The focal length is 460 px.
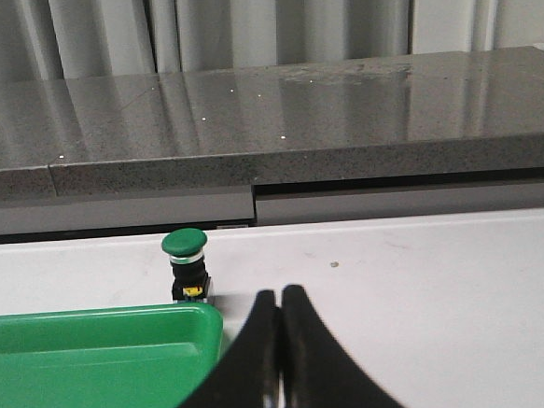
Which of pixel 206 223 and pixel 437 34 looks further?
pixel 437 34

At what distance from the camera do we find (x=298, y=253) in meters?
0.51

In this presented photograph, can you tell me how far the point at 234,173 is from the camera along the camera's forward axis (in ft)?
1.73

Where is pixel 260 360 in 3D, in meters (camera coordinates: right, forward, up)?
(-0.002, 0.080, -0.027)

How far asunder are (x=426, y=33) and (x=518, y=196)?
25.46 inches

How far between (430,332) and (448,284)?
0.241 ft

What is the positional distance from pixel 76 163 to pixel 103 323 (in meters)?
0.21

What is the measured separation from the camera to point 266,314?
0.318 feet

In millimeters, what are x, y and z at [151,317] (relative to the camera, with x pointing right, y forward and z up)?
(-101, 389, -95)

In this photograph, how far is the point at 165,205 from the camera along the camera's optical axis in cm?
55.9

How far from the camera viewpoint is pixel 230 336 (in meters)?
0.40

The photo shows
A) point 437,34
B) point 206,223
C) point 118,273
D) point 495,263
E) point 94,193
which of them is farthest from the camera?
point 437,34

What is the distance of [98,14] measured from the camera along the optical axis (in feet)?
3.52

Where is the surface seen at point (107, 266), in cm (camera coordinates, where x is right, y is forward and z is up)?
(-18.0, 51.0, -6.9)

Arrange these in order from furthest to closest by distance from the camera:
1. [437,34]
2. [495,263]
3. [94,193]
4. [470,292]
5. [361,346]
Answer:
1. [437,34]
2. [94,193]
3. [495,263]
4. [470,292]
5. [361,346]

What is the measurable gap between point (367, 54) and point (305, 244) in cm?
74.4

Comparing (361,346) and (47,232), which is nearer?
(361,346)

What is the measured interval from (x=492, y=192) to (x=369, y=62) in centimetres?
56.7

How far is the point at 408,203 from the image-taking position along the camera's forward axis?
0.56 metres

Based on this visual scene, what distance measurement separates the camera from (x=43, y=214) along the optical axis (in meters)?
0.56

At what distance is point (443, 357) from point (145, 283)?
0.29 metres

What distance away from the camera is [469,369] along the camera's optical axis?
1.134ft

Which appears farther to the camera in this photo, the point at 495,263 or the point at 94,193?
the point at 94,193
